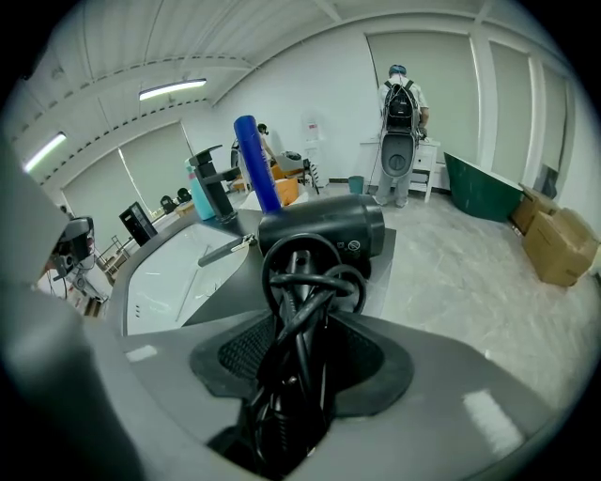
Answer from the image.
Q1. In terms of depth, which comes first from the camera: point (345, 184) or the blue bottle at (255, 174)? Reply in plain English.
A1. The closer one is the blue bottle at (255, 174).

